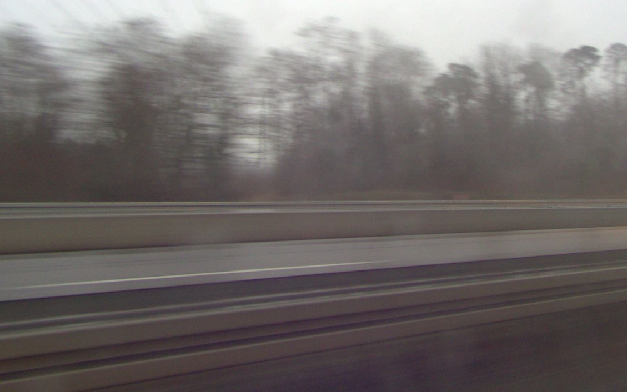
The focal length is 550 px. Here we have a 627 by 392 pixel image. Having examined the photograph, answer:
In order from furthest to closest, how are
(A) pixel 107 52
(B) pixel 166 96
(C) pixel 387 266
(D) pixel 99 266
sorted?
1. (B) pixel 166 96
2. (A) pixel 107 52
3. (C) pixel 387 266
4. (D) pixel 99 266

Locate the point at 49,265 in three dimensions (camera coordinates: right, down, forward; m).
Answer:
(-1.36, 0.34, 2.87)

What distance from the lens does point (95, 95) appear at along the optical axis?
90.4 feet

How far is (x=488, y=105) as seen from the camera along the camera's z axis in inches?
2615

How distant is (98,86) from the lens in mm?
25982

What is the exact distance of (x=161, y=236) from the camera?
9.96 ft

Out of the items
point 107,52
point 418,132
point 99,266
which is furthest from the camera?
point 418,132

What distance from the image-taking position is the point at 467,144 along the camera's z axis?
2320 inches

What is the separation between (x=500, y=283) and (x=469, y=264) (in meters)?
0.95

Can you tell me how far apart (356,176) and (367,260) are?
58.3 m

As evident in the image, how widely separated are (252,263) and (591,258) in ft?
10.3

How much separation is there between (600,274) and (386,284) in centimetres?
199

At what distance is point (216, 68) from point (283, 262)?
30.6 meters

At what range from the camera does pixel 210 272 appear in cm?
360

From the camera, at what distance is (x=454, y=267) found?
469cm

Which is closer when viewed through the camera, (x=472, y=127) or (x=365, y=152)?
(x=472, y=127)

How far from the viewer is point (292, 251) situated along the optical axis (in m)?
3.48

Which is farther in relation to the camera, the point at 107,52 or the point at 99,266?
the point at 107,52

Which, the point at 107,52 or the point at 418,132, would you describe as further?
the point at 418,132

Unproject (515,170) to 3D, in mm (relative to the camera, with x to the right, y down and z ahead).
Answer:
(19528, -2336, 52495)

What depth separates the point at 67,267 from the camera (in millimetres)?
2776

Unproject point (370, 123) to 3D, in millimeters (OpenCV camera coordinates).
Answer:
(5654, -6927, 53863)

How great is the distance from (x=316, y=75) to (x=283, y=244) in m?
65.4
